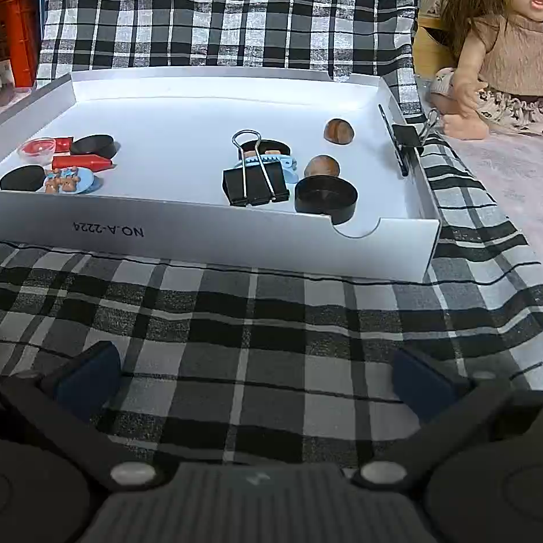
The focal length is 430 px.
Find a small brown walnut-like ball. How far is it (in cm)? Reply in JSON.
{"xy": [340, 133], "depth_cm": 29.4}
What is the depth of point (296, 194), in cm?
23.2
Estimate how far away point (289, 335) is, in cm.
16.6
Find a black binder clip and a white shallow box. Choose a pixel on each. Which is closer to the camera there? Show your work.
Black binder clip: pixel (257, 182), depth ≈ 23.5 cm
White shallow box: pixel (160, 203), depth ≈ 18.2 cm
Depths: 18.2 < 23.5
Closer: white shallow box
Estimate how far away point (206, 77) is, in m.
0.368
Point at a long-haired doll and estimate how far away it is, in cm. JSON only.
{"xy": [516, 8], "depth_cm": 30.0}
